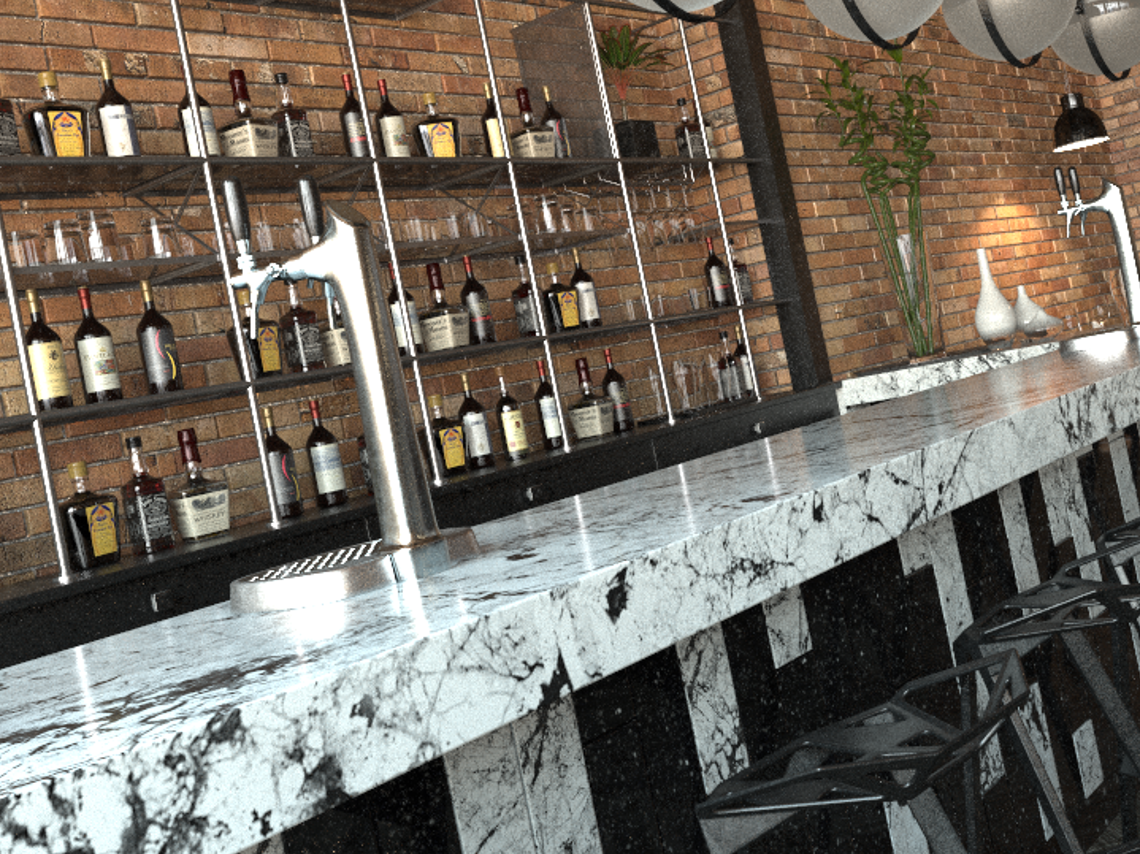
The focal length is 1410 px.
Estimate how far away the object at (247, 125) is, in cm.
381.9
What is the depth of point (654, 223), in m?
5.33
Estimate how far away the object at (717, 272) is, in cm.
552.6
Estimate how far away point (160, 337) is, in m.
3.46
